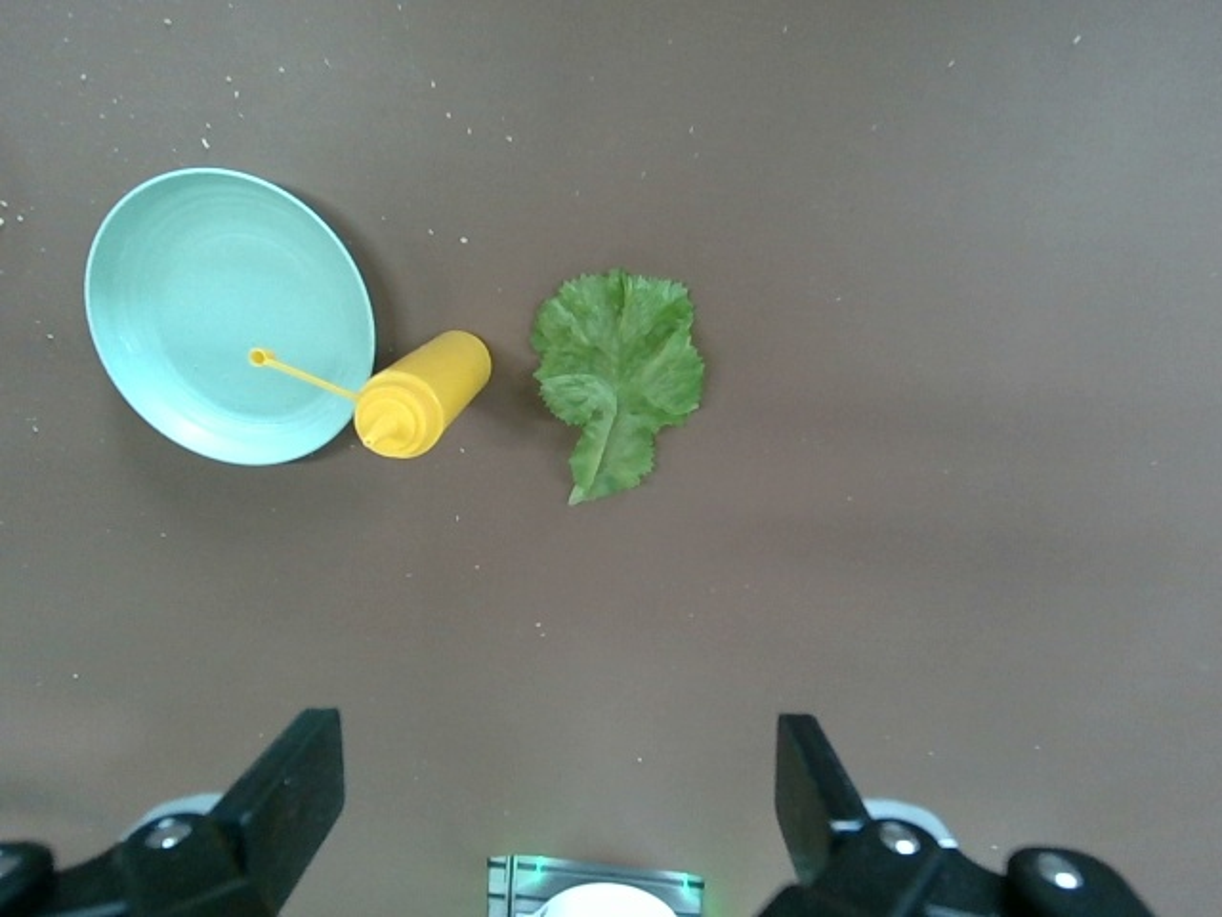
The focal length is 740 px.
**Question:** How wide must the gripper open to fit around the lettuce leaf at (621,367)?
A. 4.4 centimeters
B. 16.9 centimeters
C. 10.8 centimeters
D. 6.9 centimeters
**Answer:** C.

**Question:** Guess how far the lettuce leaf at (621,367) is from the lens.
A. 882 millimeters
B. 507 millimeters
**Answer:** B.

